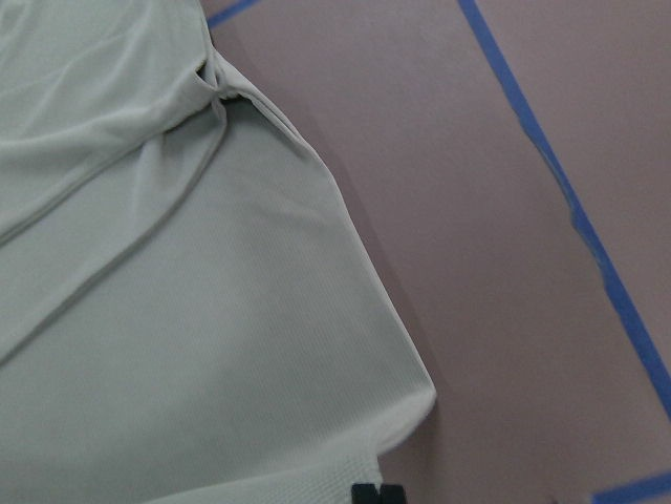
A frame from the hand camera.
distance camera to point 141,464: 327 millimetres
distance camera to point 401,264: 309 millimetres
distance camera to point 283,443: 308 millimetres
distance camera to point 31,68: 425 millimetres
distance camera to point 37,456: 350 millimetres
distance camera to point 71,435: 346 millimetres
